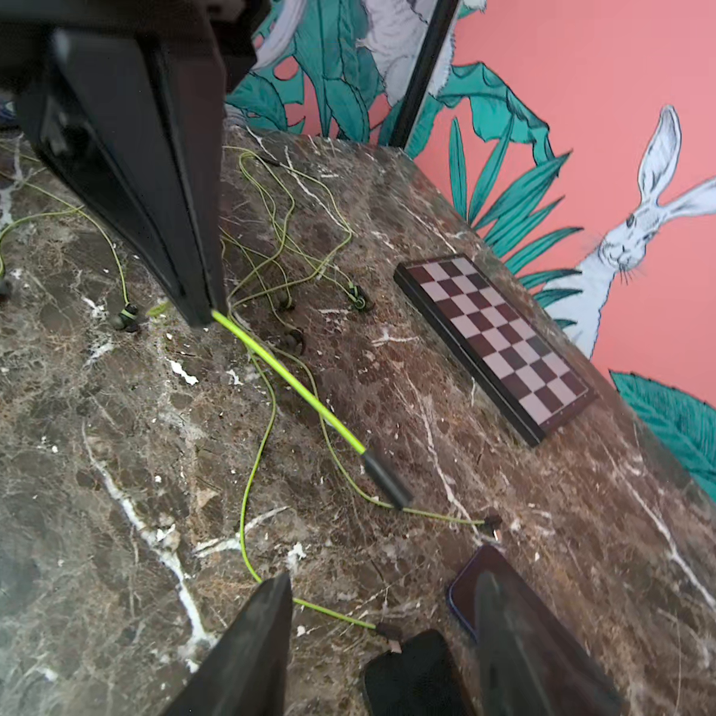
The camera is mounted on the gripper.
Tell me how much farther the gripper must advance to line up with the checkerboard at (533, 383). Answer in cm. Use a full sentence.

Depth-wise, along the approach, the checkerboard lies in front of the fingers by 37.1 cm.

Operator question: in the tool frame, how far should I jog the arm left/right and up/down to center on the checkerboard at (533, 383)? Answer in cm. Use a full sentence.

To center the checkerboard at (533, 383) on the tool axis, the gripper moves 18.6 cm right and 14.8 cm down.

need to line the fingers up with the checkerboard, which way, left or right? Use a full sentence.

In the photo, the checkerboard is found to the right of the gripper.

